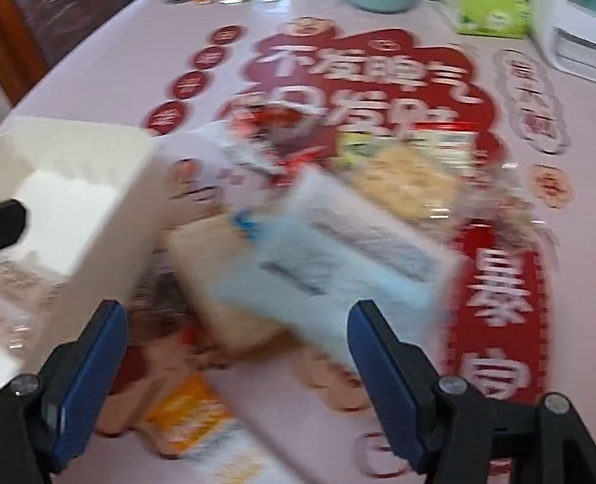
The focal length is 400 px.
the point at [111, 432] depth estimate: 24.7 centimeters
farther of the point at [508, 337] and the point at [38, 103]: the point at [38, 103]
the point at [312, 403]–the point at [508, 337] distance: 16.1 centimeters
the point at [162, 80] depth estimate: 47.6 centimeters
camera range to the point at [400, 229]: 29.2 centimeters
